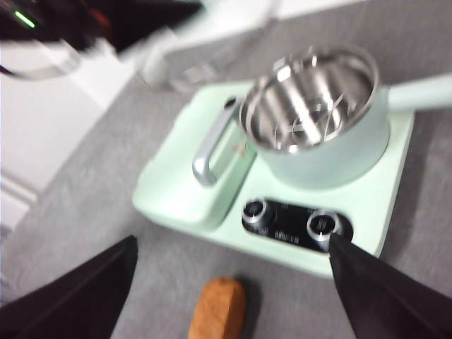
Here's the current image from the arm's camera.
Give the lateral move that would center the gripper on the side handle near <203, 173>.
=> Left: 0.037 m
What's the approach distance from the fingertips to the side handle near <203, 173>?
=> About 0.268 m
